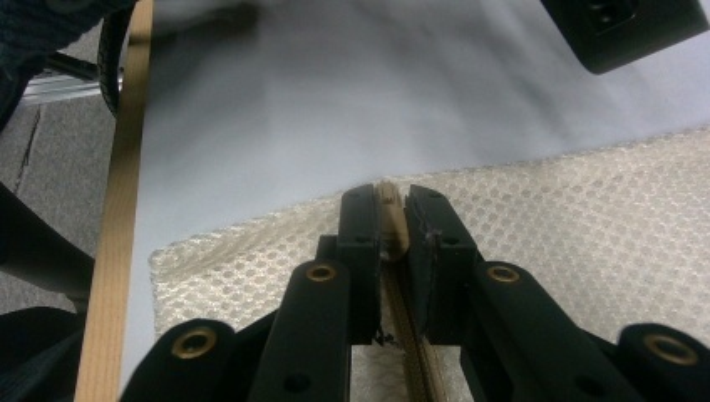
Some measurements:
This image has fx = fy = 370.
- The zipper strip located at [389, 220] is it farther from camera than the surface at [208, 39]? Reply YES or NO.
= NO.
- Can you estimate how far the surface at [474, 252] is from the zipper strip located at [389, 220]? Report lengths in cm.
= 3.0
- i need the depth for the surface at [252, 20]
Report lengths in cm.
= 17.2
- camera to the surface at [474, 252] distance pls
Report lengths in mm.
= 69
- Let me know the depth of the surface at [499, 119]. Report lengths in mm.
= 137
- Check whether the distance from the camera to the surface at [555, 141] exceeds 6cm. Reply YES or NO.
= YES.
